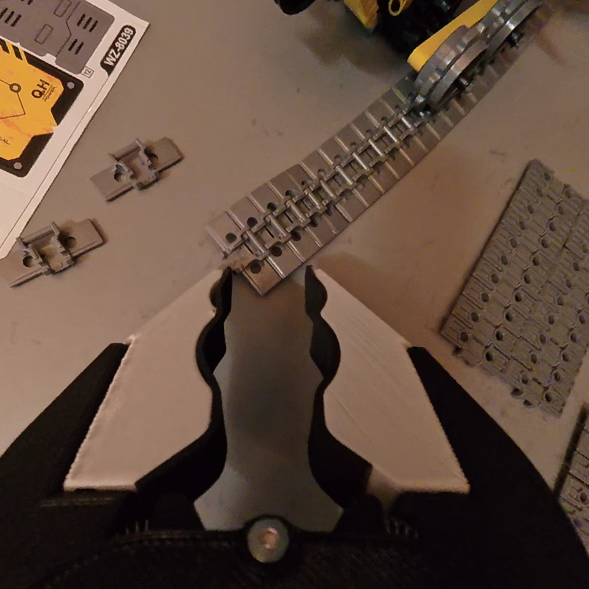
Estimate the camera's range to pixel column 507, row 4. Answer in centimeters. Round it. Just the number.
18
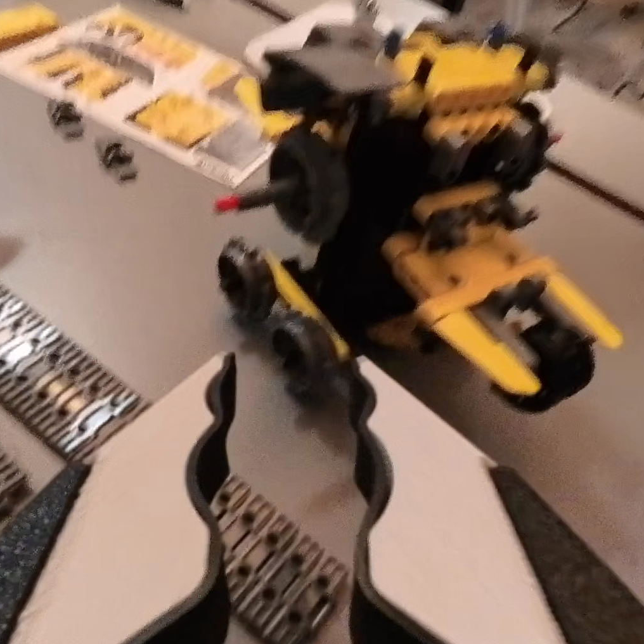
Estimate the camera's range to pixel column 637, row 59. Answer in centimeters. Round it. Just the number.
289
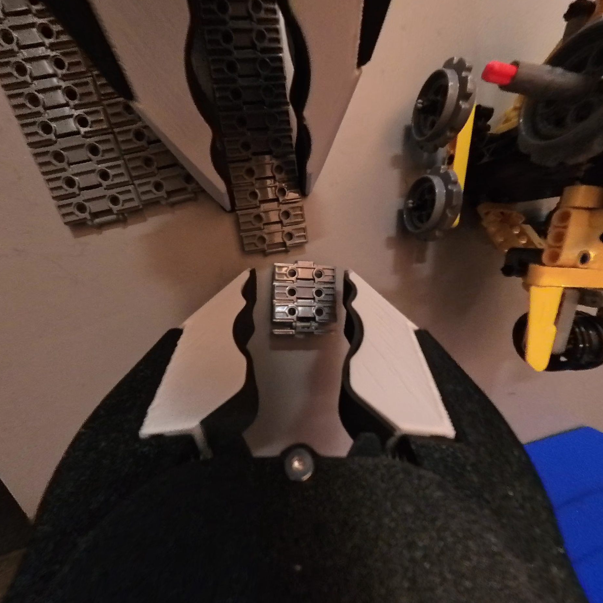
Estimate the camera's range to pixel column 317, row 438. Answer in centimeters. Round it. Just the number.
19
